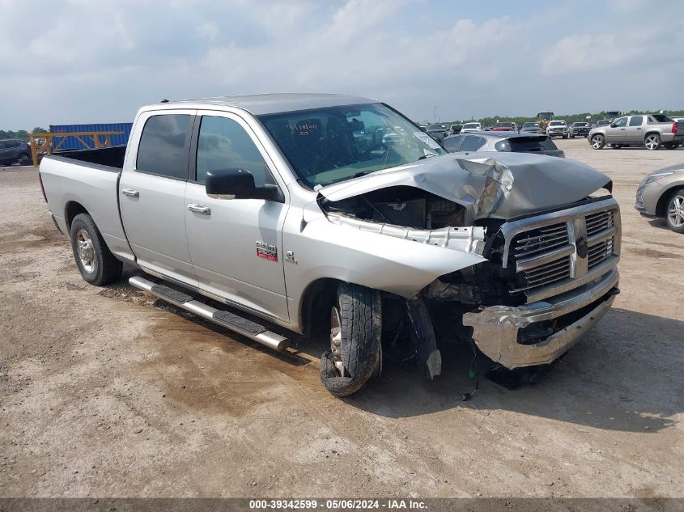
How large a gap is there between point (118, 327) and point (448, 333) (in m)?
3.30

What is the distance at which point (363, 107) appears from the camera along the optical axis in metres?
4.94

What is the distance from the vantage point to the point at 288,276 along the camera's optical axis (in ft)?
12.8

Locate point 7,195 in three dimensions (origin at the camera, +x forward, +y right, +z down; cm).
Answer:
(1570, -952, -173)

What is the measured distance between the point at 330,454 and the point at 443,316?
3.98 ft

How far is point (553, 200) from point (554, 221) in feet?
0.66

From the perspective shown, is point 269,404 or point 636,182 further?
point 636,182

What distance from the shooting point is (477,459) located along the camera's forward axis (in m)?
3.14

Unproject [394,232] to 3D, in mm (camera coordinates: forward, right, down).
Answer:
(3379, 323, -144)

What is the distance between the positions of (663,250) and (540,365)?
4915mm

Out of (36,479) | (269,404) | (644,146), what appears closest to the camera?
(36,479)

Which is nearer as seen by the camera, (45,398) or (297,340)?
(45,398)

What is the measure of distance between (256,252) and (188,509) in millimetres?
1838

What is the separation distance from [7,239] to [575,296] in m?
9.36

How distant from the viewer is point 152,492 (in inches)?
118

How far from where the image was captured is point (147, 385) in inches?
166

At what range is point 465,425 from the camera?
3488 millimetres

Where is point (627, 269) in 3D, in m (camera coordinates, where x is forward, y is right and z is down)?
(6.58, 3.41, 0.16)

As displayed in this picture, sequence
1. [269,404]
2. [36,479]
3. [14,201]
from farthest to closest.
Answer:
[14,201]
[269,404]
[36,479]

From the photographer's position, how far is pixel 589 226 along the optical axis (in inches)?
150

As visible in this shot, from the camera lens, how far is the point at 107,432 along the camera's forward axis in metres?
3.62

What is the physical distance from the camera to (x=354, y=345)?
355 cm

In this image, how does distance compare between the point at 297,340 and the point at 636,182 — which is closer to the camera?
the point at 297,340
